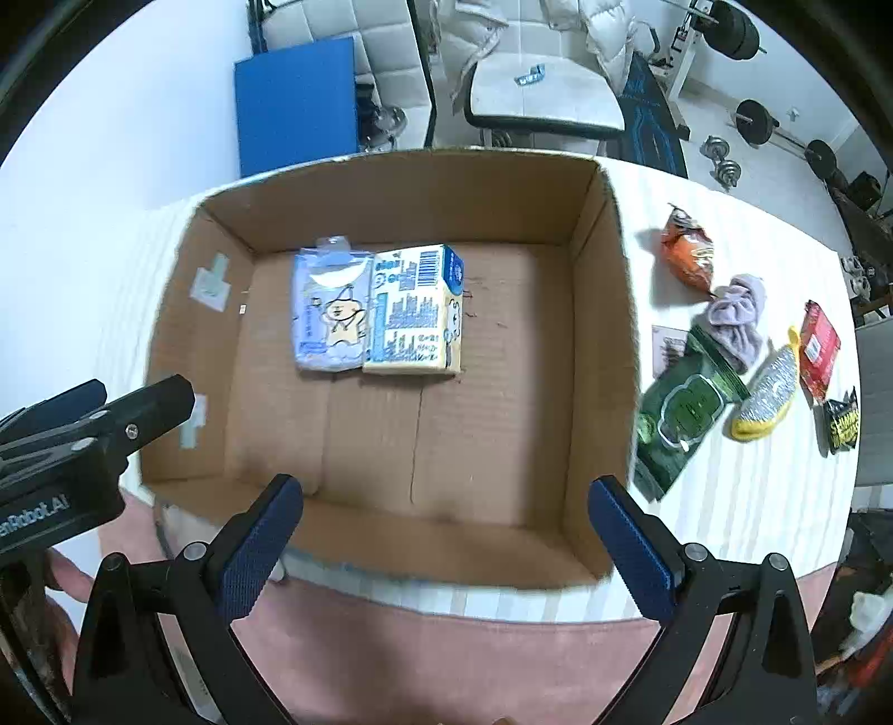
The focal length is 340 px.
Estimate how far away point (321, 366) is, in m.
0.27
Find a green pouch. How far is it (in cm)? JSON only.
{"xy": [683, 412], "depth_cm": 24.3}
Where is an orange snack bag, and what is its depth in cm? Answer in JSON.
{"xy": [689, 254], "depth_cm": 23.8}
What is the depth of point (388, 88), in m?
0.64
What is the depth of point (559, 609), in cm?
25.2
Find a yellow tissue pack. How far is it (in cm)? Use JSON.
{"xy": [416, 312], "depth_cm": 24.7}
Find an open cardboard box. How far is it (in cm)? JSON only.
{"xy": [601, 312], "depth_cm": 20.7}
